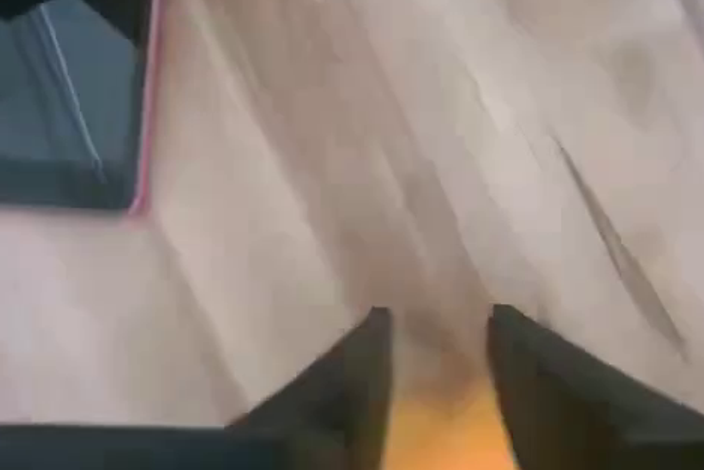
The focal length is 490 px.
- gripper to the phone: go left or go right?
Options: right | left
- left
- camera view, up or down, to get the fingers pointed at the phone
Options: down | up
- up
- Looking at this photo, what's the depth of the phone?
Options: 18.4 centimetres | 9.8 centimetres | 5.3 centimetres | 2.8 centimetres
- 18.4 centimetres
